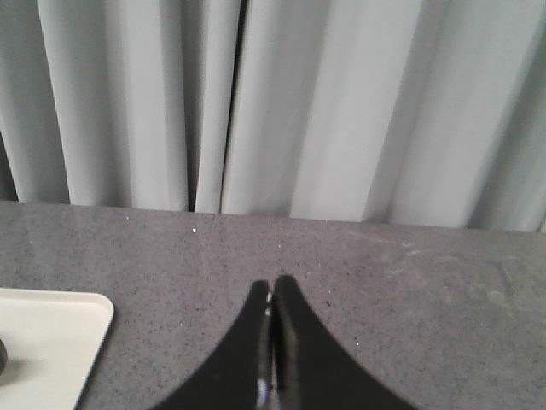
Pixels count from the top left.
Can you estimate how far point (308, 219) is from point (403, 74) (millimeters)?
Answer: Somewhere around 263 millimeters.
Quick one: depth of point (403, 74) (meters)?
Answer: Somewhere near 0.572 meters.
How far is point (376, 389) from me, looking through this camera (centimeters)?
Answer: Roughly 6.4 centimeters.
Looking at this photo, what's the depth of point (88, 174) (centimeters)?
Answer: Roughly 65.7 centimeters from the viewpoint.
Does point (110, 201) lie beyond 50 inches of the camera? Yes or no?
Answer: no
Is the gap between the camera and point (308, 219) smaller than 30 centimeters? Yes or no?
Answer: no
